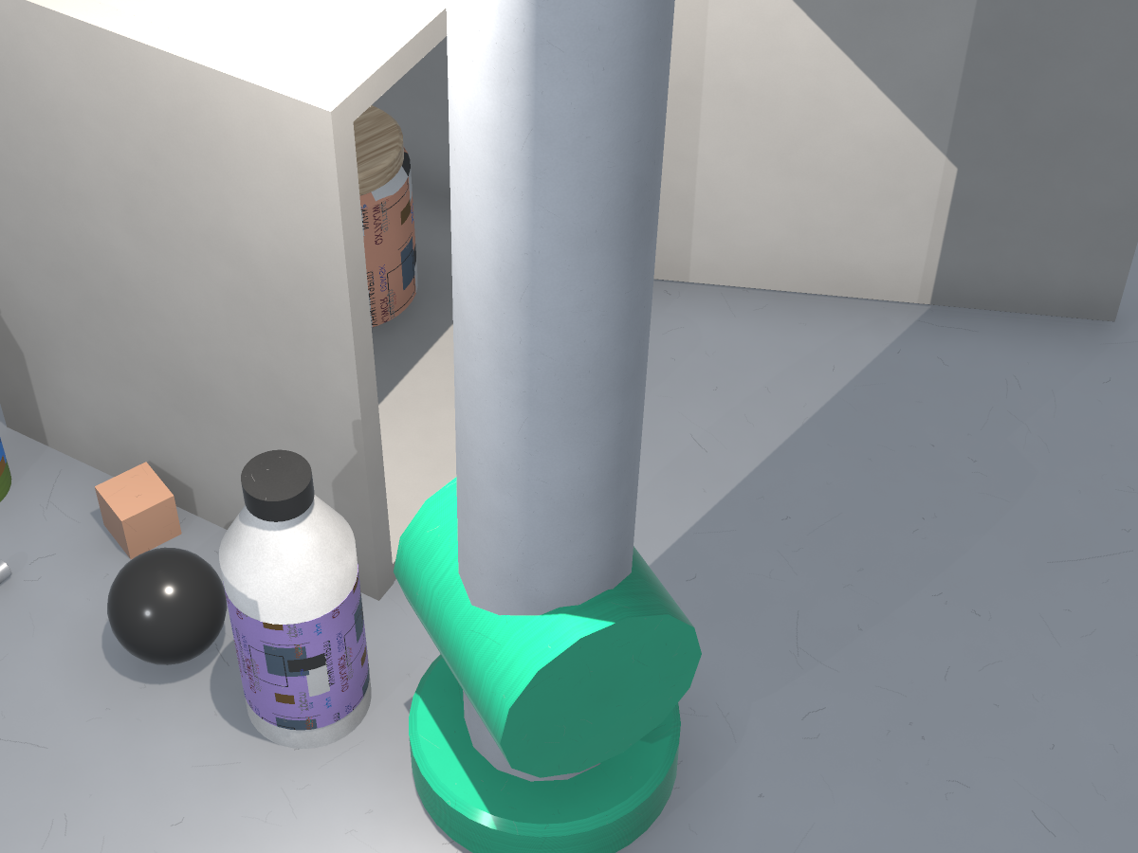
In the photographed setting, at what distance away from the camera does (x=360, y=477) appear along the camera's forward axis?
0.904 m

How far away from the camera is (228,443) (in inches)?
37.20

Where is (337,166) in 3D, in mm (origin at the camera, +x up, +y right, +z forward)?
(105, -93, 771)

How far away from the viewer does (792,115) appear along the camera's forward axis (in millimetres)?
1041

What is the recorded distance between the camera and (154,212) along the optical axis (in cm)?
85.4

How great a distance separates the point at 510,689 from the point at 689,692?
7.32 inches

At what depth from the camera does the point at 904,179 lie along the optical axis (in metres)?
1.062

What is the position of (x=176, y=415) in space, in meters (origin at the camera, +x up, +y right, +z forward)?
(0.005, -0.195, 0.953)

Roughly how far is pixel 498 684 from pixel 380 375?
0.330 metres

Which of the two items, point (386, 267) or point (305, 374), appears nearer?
point (305, 374)

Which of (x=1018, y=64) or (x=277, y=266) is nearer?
(x=277, y=266)

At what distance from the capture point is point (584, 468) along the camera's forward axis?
0.711m

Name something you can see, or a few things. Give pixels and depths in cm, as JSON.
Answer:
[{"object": "bottle", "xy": [295, 607], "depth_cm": 82.9}, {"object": "ball", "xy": [167, 606], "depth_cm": 89.9}]

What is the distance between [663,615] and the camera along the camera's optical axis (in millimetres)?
773

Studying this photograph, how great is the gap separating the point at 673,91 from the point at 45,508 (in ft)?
1.323

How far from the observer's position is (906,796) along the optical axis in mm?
888

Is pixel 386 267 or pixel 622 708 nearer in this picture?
pixel 622 708

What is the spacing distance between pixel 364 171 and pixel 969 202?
336 mm
